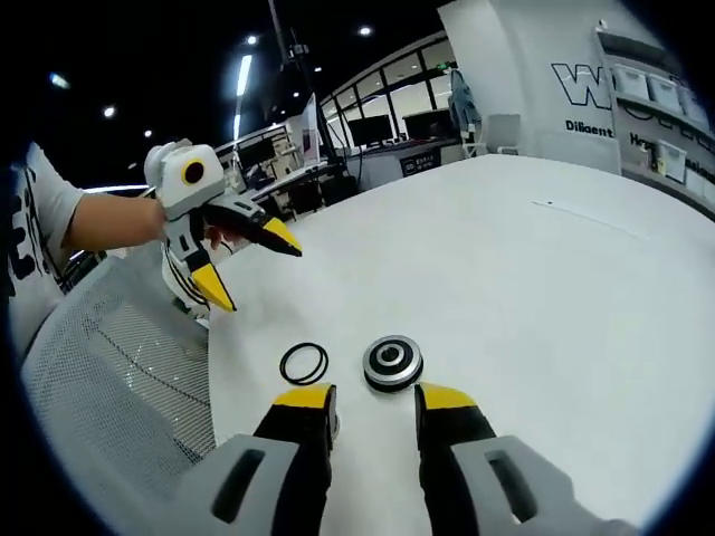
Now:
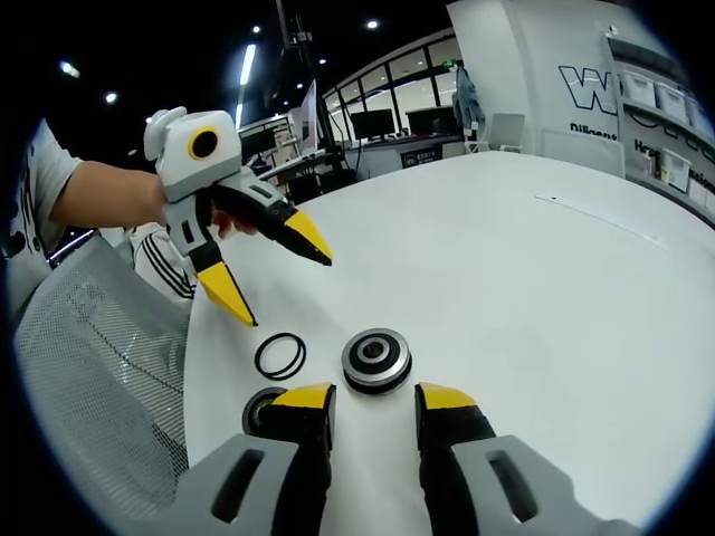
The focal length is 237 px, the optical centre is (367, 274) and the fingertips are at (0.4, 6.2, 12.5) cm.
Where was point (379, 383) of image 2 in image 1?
[396, 383]
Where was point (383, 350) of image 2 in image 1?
[399, 354]
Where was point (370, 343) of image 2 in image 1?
[387, 348]
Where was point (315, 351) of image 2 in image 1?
[336, 357]
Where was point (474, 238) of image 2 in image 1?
[473, 248]
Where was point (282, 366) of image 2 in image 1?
[306, 373]
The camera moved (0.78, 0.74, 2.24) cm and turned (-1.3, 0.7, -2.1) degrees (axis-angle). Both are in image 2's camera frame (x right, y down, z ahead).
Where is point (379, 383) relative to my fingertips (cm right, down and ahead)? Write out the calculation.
Same point in image 1: (396, 383)
Lens distortion: too large to triangulate
Depth by eye ≈ 12.3 cm
Right of the camera ≈ 0.7 cm
Down from the camera ≈ 6.2 cm
Offset = (right, down, depth) - fingertips = (0.7, 6.2, 12.3) - (0.4, 6.2, 12.5) = (0.3, 0.0, -0.2) cm
Between the fingers? yes
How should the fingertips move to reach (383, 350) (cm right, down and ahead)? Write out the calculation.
Same point in image 1: (399, 354)
Lens distortion: small
Corrected for the turn = (399, 354) rotated by (1.3, -0.7, 2.1) degrees = (393, 349)
Shift in x = 393 - 383 = 10 px
Pixels from centre = 393 - 367 = 26 px
Depth = (focal length × move right - pixels from centre × move ahead) / shift = (237 × 0.78 - 26 × 2.24) / 10 = (184.86 - 58.24) / 10 = 126.62 / 10 = 12.7 cm
Right of the camera = (x - centre x) × depth / focal length = (383 - 367) × 12.7 / 237 = 0.9 cm
Down from the camera = (y - centre y) × depth / focal length = (350 - 274) × 12.7 / 237 = 4.1 cm
Offset = (right, down, depth) - fingertips = (0.9, 4.1, 12.7) - (0.4, 6.2, 12.5) = (0.5, -2.1, 0.2) cm
Between the fingers? no
